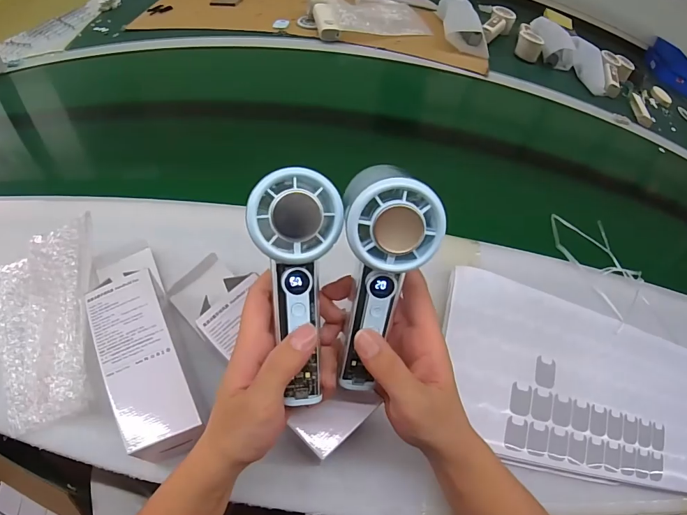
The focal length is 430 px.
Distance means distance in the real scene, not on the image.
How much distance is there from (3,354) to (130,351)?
7.58 inches

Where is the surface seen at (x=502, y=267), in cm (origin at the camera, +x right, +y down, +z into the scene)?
(19.1, 0.8, 49.2)

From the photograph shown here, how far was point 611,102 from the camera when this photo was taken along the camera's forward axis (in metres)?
0.837

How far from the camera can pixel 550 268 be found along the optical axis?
50.1 centimetres

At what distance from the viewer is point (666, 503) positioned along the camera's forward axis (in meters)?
0.352

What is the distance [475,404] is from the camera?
38.6 centimetres

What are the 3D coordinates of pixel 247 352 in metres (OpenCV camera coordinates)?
(-0.062, 0.061, 0.267)

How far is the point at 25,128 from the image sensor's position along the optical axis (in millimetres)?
1033

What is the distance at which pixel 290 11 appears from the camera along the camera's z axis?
0.849m

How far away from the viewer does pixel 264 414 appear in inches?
9.63

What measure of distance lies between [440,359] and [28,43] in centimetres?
125.2

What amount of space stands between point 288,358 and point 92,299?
224 mm

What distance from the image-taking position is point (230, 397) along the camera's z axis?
0.254 m

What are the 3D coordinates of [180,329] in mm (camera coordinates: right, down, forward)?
(-165, 71, 410)

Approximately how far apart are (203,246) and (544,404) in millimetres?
401

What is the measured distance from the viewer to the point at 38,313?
0.360 m
